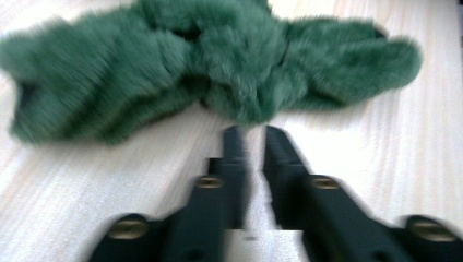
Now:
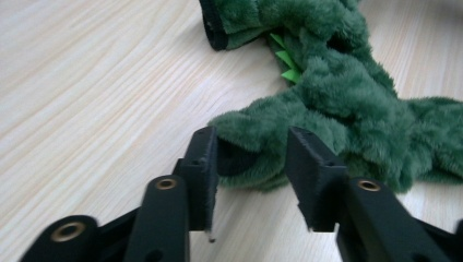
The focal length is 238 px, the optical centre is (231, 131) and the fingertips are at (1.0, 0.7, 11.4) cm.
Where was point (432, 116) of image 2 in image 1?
[309, 33]
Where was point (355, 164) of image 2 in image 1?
[214, 92]
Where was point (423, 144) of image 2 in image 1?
[297, 64]
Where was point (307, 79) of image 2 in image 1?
out of view
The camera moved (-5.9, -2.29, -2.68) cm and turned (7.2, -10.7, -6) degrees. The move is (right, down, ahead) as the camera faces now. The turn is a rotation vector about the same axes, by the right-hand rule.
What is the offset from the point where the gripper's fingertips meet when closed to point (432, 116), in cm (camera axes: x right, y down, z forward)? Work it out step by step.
Same point in image 1: (309, 33)
Lens distortion: small
Corrected for the turn = (309, 33) rotated by (-7.2, 10.7, 6) degrees = (366, 71)
Shift in x = 366 - 432 = -66 px
Pixels from centre = 366 - 231 = 135 px
Depth = (focal length * move right - pixels from centre * move ahead) / shift = (238 * (-5.9) - 135 * (-2.68)) / (-66) = (-1404.2 - (-361.8)) / (-66) = -1042.4 / (-66) = 15.8 cm
Right of the camera ~ 13.5 cm
Down from the camera ~ -1.0 cm
Offset = (right, down, depth) - fingertips = (13.5, -1.0, 15.8) - (1.0, 0.7, 11.4) = (12.5, -1.7, 4.4) cm
Between the fingers? no
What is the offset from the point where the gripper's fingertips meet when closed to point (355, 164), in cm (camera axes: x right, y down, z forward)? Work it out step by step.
Same point in image 1: (214, 92)
Lens distortion: small
Corrected for the turn = (214, 92) rotated by (-7.2, 10.7, 6) degrees = (261, 123)
Shift in x = 261 - 355 = -94 px
Pixels from centre = 261 - 231 = 30 px
Depth = (focal length * move right - pixels from centre * move ahead) / shift = (238 * (-5.9) - 30 * (-2.68)) / (-94) = (-1404.2 - (-80.4)) / (-94) = -1323.8 / (-94) = 14.1 cm
Right of the camera = (x - centre x) * depth / focal length = (355 - 231) * 14.1 / 238 = 7.3 cm
Down from the camera = (y - centre y) * depth / focal length = (164 - 131) * 14.1 / 238 = 2.0 cm
Offset = (right, down, depth) - fingertips = (7.3, 2.0, 14.1) - (1.0, 0.7, 11.4) = (6.3, 1.3, 2.7) cm
Between the fingers? no
